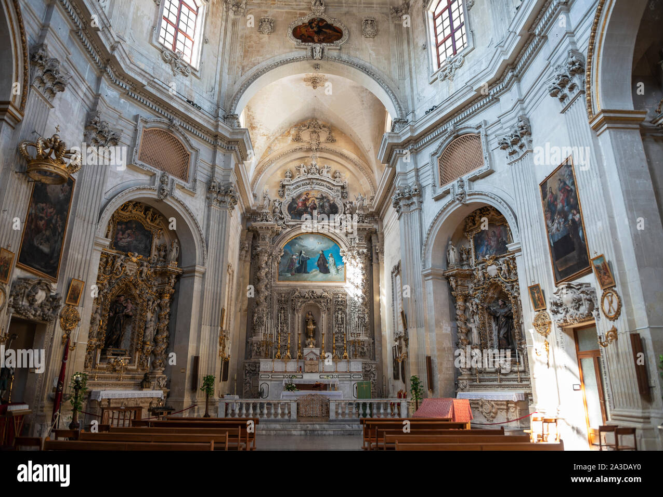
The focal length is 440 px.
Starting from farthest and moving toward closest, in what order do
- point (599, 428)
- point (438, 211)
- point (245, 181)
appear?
1. point (245, 181)
2. point (438, 211)
3. point (599, 428)

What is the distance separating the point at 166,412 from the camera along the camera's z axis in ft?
43.7

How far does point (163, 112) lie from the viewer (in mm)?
14611

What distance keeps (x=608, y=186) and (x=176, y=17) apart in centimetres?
1508

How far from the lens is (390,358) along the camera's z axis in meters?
20.2

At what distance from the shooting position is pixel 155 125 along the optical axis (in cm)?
1434

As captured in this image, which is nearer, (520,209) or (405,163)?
(520,209)

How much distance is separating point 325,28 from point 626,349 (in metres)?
16.9

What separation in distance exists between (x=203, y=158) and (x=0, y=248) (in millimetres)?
8555

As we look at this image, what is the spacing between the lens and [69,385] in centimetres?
1050

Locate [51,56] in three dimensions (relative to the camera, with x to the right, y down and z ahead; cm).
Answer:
(-637, -437, 1003)

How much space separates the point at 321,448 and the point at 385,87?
14.2m

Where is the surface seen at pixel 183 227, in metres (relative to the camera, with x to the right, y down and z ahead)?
(-5.05, -0.70, 15.09)

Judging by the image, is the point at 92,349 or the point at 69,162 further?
the point at 92,349

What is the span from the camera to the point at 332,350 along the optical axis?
21.7 metres

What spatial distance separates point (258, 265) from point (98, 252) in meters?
10.5

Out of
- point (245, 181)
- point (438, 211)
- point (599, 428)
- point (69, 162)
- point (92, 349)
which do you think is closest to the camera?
point (599, 428)

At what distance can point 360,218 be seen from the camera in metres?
23.9

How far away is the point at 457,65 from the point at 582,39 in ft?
20.7

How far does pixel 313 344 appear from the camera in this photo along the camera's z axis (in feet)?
70.2

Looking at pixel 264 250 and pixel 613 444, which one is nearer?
pixel 613 444

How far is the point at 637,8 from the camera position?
8469 millimetres

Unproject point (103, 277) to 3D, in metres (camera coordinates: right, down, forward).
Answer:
(-6.76, 0.87, 13.06)
